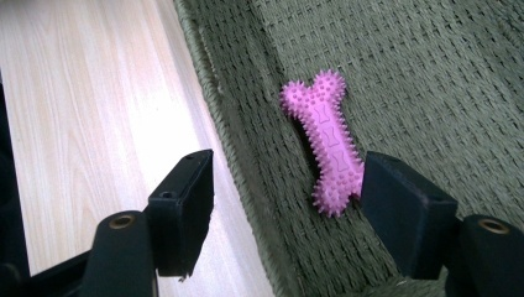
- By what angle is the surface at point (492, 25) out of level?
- 2 degrees
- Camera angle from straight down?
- 15 degrees
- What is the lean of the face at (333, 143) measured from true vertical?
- 87 degrees
